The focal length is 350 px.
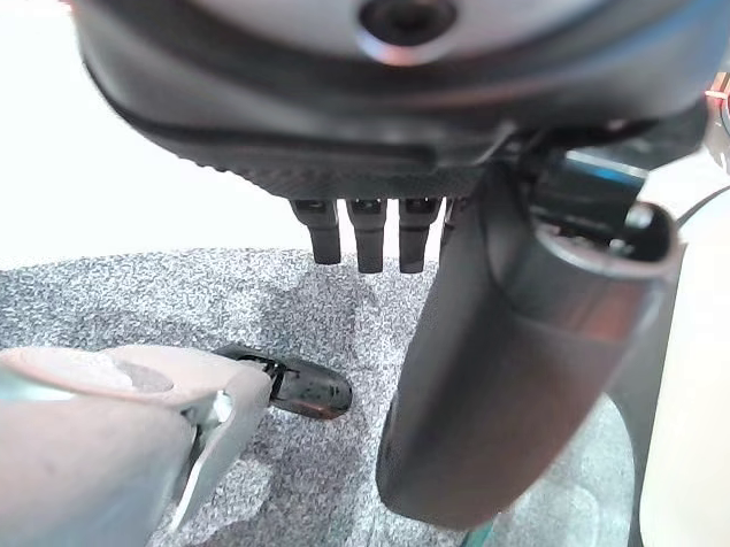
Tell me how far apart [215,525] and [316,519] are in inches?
4.78

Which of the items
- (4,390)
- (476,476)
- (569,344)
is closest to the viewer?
(569,344)

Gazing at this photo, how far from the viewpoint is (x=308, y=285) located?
0.503 m

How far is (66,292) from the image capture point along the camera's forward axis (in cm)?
43.6

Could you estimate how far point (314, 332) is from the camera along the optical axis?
490 millimetres

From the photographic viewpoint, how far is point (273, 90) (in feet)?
0.168

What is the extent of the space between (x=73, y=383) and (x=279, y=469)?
367 mm

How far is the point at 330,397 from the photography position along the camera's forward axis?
1.504 ft

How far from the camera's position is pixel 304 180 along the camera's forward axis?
3.23 inches

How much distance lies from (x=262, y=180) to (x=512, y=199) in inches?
2.21

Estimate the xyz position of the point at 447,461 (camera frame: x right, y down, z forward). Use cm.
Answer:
(1.8, 4.1, 7.3)

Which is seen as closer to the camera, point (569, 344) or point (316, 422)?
point (569, 344)

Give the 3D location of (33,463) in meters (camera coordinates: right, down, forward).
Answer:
(-0.095, 0.055, 0.099)

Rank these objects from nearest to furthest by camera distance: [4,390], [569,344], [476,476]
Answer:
[569,344], [476,476], [4,390]

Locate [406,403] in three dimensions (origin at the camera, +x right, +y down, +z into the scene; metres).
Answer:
(0.010, 0.030, 0.079)

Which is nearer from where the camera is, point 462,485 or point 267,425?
point 462,485

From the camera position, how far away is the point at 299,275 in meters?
0.503

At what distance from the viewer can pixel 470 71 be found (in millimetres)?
47

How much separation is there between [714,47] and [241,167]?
0.072m

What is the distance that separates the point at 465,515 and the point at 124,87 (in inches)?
4.35

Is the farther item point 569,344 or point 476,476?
point 476,476

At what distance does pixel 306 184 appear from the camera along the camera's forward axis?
0.275 ft

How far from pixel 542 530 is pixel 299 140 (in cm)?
65.7
